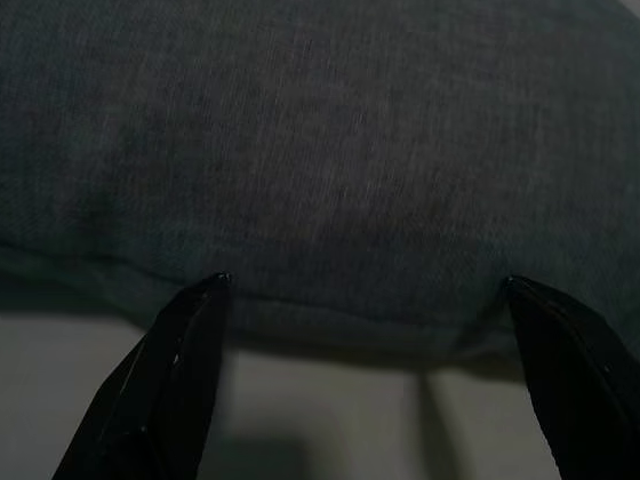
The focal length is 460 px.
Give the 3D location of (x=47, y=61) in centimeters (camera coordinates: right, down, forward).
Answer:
(-6.1, -4.0, 10.4)

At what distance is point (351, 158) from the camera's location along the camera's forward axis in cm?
10.3

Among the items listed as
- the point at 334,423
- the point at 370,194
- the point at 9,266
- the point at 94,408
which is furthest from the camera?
the point at 334,423

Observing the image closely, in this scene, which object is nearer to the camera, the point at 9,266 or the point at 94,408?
the point at 94,408

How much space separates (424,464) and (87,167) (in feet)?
0.417

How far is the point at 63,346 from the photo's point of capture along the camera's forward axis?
15.7 cm

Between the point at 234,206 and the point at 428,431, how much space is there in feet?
0.325

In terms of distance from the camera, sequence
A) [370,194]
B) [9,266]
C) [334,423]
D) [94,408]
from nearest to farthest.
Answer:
[94,408] → [370,194] → [9,266] → [334,423]

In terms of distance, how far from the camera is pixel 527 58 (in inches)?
4.58

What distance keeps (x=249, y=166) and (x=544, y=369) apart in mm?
76

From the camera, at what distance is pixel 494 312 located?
0.375ft

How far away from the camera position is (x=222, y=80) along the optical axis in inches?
4.19

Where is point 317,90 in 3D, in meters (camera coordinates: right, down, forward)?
(-0.001, -0.034, 0.104)

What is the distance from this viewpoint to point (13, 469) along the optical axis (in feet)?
0.448

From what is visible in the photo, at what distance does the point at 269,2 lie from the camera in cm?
11.4

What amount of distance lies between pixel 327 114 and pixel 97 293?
83 mm

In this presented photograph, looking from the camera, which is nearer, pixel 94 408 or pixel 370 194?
pixel 94 408

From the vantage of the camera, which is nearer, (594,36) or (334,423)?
(594,36)

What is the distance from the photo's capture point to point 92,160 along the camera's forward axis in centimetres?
10.4

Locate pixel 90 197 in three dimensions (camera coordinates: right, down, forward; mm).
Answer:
(-50, -9, 102)

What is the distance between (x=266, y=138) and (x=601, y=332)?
7.7cm

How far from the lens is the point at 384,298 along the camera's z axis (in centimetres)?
11.3

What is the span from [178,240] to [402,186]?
54mm
